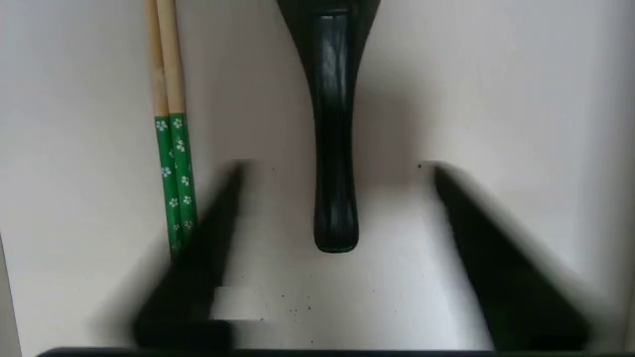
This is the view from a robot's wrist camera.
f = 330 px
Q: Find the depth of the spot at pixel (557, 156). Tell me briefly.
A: 16.3 centimetres or so.
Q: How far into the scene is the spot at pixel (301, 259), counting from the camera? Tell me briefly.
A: Around 17.8 centimetres.
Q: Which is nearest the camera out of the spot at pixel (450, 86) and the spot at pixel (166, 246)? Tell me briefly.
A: Looks like the spot at pixel (450, 86).
